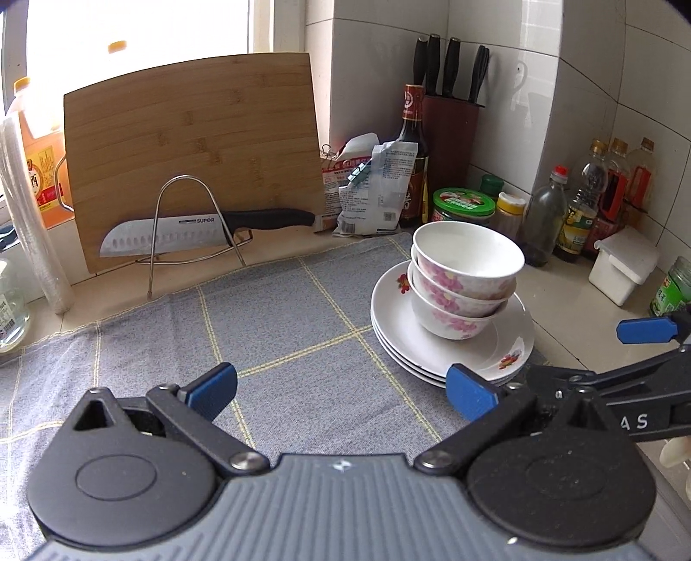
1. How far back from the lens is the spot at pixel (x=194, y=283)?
About 0.407 metres.
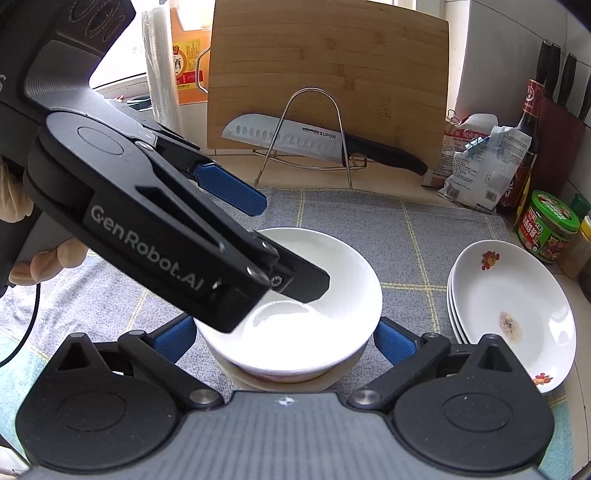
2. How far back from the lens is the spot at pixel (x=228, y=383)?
About 0.203 metres.
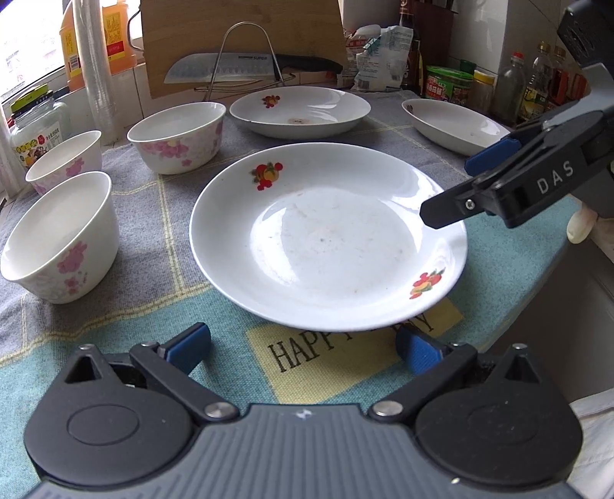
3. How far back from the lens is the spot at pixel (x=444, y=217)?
About 0.149 metres.
